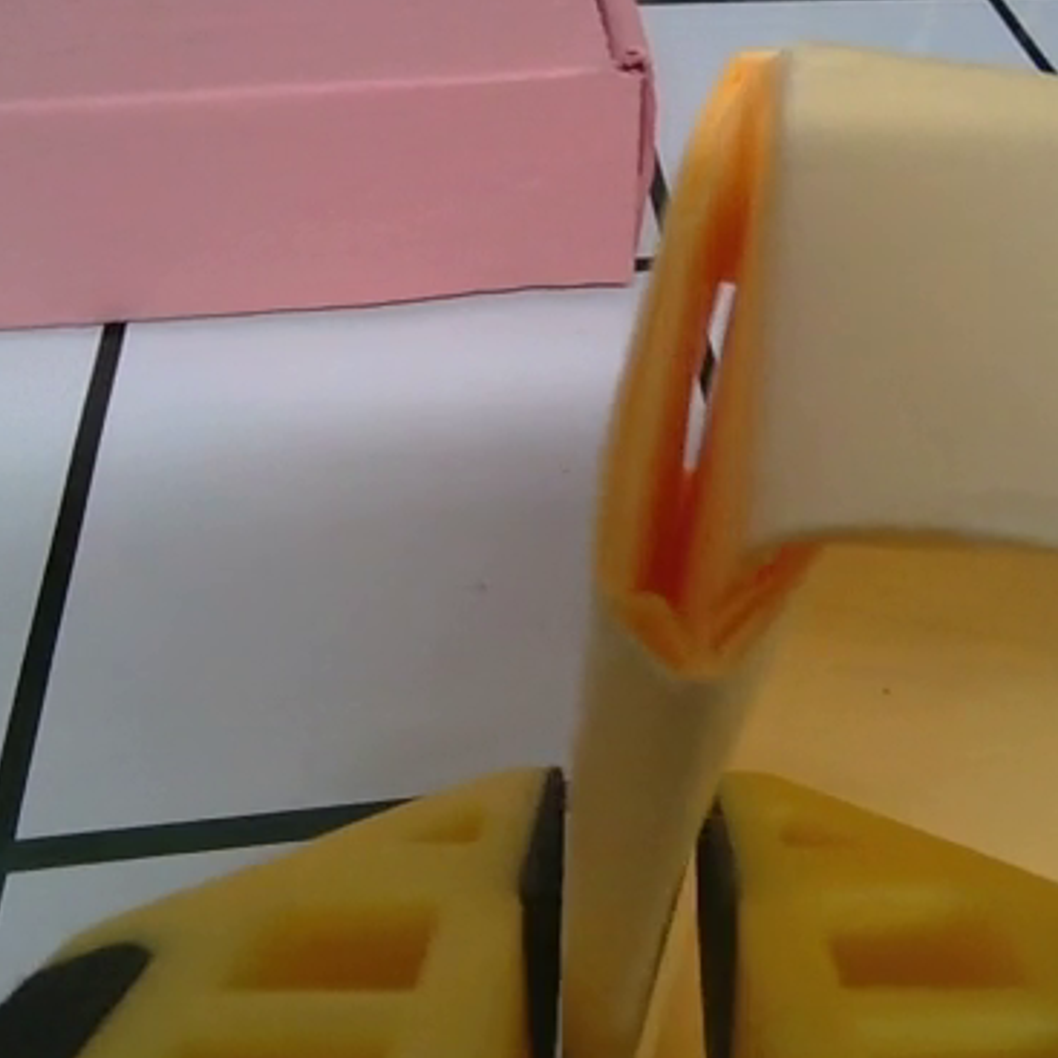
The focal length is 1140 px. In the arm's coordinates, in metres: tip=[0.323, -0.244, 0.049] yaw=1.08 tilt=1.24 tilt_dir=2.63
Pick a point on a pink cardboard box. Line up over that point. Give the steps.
Pink cardboard box: at (38, 79)
Where the gripper would land: (631, 825)
Gap right in the picture ≈ -0.089 m
Gap up in the picture ≈ 0.113 m
Picture right, in the arm's axes = (cos(yaw), sin(yaw)) = (cos(1.08), sin(1.08)) = (0.471, 0.882)
Picture up, in the arm's axes = (-sin(yaw), cos(yaw)) = (-0.882, 0.471)
Move = gap right × picture right + gap up × picture up = -0.089 × (0.471, 0.882) + 0.113 × (-0.882, 0.471) = (-0.142, -0.025) m
Target = tip + move = (0.323, -0.244) + (-0.142, -0.025) = (0.181, -0.269) m
Distance to move = √((-0.142)² + (-0.025)²) = 0.144 m
Lined up before moving (within 0.02 m)? 0.144 ≥ 0.02, so no
